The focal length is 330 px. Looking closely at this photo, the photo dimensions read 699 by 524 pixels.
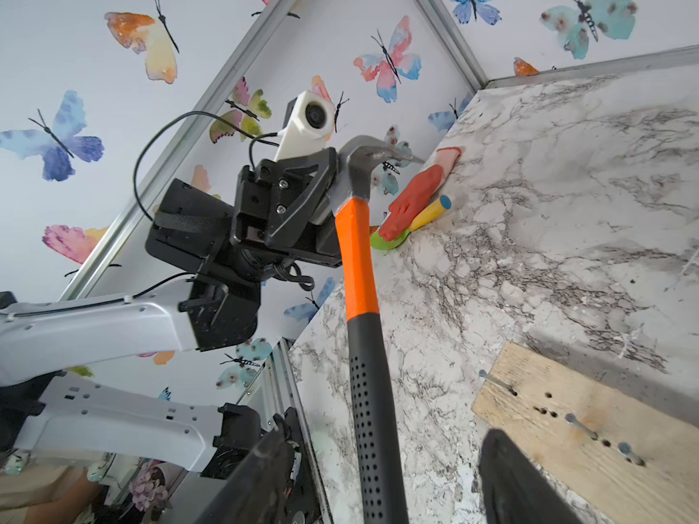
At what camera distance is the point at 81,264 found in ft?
2.11

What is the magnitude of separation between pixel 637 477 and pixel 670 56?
1.598 ft

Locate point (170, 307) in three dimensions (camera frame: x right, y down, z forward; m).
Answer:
(-0.167, 0.040, 0.322)

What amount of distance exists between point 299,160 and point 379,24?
0.57 m

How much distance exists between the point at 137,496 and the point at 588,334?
101.4 cm

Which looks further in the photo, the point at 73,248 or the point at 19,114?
the point at 73,248

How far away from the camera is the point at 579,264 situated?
1.144 ft

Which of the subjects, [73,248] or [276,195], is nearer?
[276,195]

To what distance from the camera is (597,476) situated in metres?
0.23

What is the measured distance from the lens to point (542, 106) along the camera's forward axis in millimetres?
524

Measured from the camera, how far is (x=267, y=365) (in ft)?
2.59

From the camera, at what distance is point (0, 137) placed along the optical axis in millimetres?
554

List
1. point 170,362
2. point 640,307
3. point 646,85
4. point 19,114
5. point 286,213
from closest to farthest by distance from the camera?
point 286,213, point 640,307, point 646,85, point 19,114, point 170,362

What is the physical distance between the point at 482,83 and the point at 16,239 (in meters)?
0.94

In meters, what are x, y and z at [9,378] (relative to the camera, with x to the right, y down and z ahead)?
(-0.298, 0.096, 0.312)

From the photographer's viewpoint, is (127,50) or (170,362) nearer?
(127,50)

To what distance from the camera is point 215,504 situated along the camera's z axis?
71mm

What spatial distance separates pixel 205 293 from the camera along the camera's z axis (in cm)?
33.4

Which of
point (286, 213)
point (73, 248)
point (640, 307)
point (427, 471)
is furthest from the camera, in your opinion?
point (73, 248)

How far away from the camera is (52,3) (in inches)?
20.54

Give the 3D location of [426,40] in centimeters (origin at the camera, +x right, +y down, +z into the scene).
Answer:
(16.6, -43.9, 68.5)

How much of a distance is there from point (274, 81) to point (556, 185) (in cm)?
52.5

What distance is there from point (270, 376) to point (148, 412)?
13.77 inches
